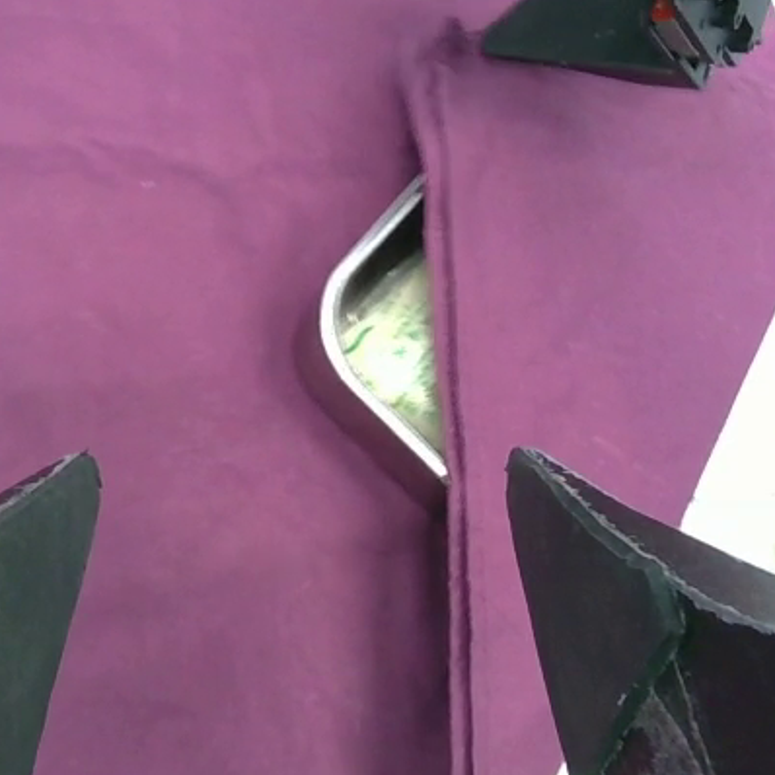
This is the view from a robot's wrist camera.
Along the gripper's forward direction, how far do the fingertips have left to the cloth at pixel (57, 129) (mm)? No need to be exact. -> 147 mm
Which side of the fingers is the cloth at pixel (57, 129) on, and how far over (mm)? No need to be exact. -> left 90 mm
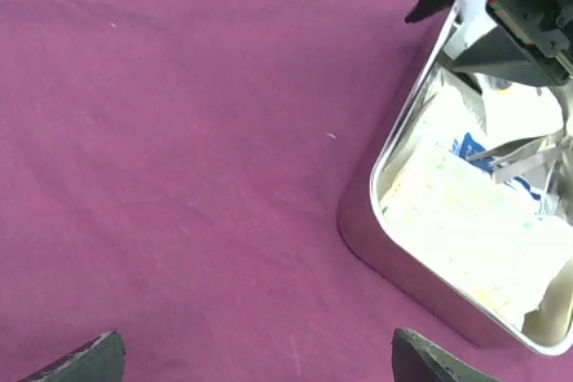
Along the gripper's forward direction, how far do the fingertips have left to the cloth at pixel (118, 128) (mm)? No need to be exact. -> 132 mm
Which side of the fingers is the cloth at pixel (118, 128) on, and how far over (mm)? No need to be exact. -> left 74 mm
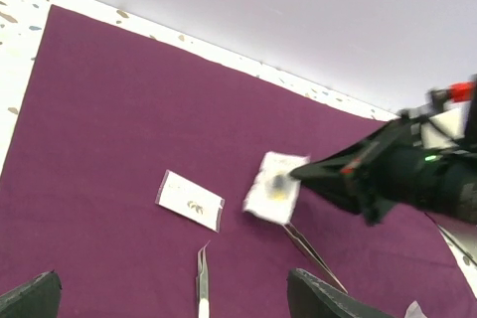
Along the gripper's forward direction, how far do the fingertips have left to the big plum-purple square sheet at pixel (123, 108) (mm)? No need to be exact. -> 306 mm
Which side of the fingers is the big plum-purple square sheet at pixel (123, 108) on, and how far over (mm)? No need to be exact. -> left 72 mm
